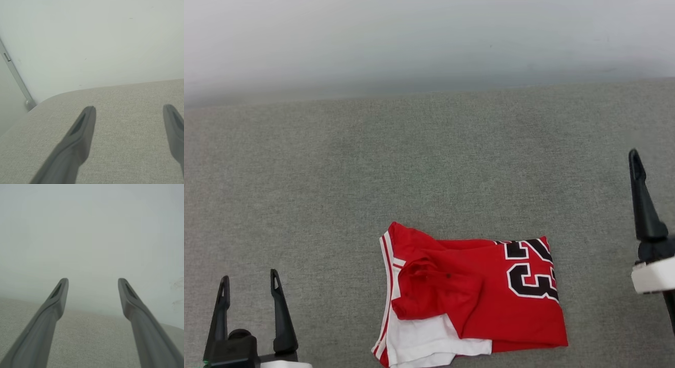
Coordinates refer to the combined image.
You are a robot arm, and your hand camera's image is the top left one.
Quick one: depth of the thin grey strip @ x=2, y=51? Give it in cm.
~83.9 cm
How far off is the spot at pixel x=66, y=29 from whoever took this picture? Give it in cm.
~68.8 cm
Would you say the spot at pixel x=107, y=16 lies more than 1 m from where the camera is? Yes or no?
no
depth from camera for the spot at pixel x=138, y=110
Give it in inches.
~13.3 in
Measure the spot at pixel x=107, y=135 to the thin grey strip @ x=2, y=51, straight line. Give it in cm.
~71.8 cm
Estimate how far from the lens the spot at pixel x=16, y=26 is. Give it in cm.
~77.1 cm
